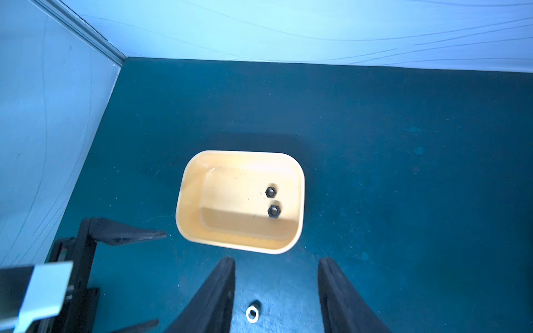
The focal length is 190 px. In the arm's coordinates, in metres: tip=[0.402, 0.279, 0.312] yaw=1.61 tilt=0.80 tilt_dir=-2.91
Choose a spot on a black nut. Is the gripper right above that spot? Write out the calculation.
Black nut: at (274, 211)
Where the gripper would land: (300, 239)
Offset right in the image ≈ -0.052 m
Offset up in the image ≈ 0.052 m
Image right, in the arm's axes = (cos(yaw), sin(yaw)) = (cos(1.61), sin(1.61)) = (-0.039, 0.999)
Image up, in the arm's axes = (-sin(yaw), cos(yaw)) = (-0.999, -0.039)
Move = offset right * image right + offset up * image up = -0.052 * (-0.039, 0.999) + 0.052 * (-0.999, -0.039) = (-0.050, -0.054) m
Goal = tip + move = (0.402, 0.279) + (-0.050, -0.054) = (0.352, 0.225) m
Distance to move = sqrt((-0.050)^2 + (-0.054)^2) = 0.074 m
Lined up (within 0.02 m)? 0.074 >= 0.02, so no
